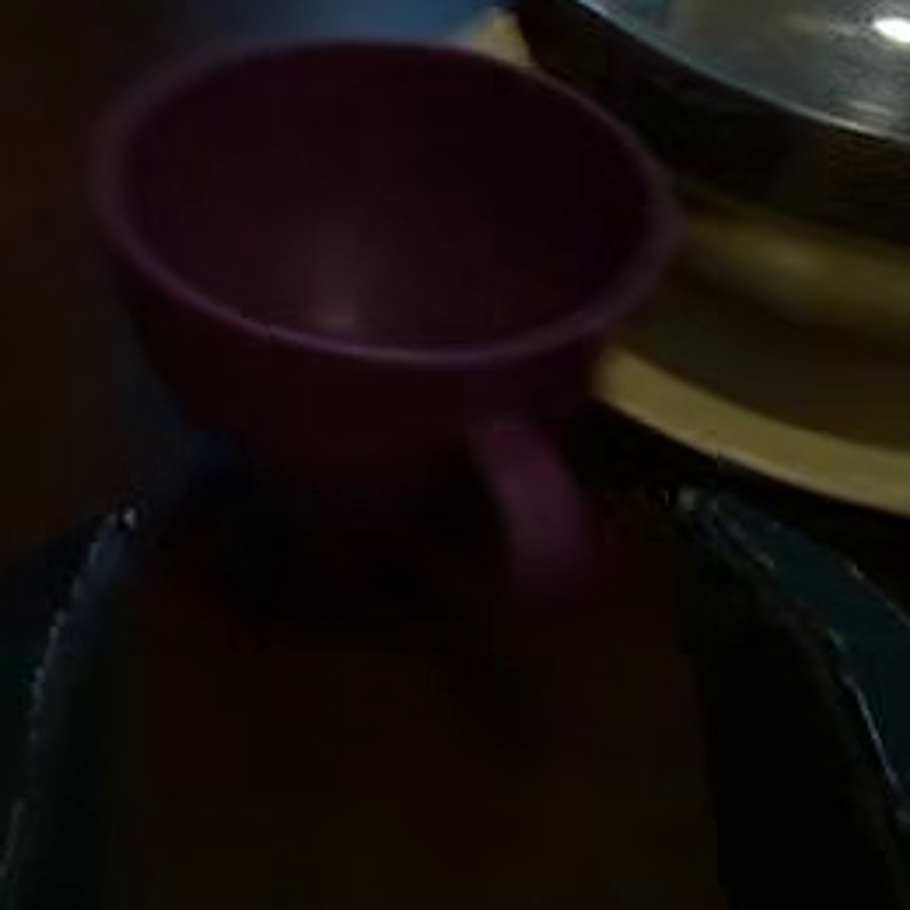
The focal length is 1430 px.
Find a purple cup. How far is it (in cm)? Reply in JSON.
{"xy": [379, 253], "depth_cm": 28.2}
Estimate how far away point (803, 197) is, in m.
0.256
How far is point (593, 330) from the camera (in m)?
0.215
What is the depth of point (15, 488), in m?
0.273
